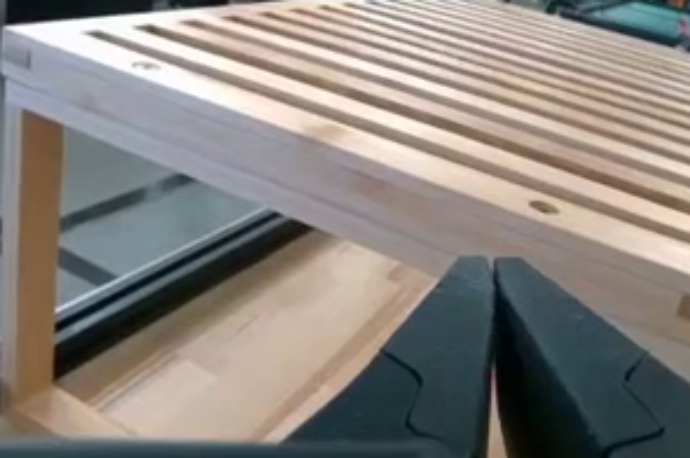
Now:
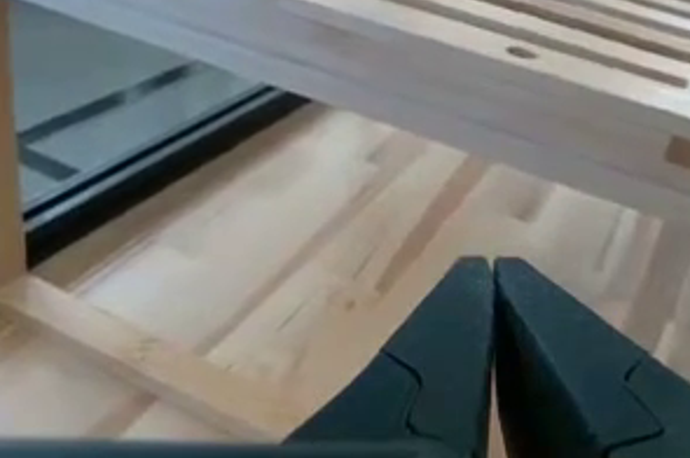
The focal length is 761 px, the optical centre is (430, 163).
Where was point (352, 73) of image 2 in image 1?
[384, 219]
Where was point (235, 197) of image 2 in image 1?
[257, 313]
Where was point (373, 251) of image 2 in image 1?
hidden
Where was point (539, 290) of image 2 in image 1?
on the gripper
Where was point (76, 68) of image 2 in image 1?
[101, 164]
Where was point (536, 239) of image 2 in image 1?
hidden
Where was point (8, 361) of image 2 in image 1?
out of view
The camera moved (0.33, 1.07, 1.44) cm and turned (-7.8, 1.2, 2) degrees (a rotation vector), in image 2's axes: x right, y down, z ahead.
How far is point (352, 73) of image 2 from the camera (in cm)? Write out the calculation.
Match in image 1: (384, 219)
Lens distortion: small
With the camera's turn undone = (384, 219) rotated by (7.8, -1.2, -2) degrees = (368, 117)
Disparity in y = 117 - 73 = 44 px
Pixels from centre = 117 - 163 = -46 px
Depth = (focal length * move down - pixels from centre * move ahead) / disparity = (761 * 1.07 - (-46) * 1.44) / 44 = (814.27 - (-66.24)) / 44 = 880.51 / 44 = 20.0 cm
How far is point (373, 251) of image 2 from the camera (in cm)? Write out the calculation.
Match in image 1: hidden, so can't triangulate
Estimated depth ~ 39.2 cm
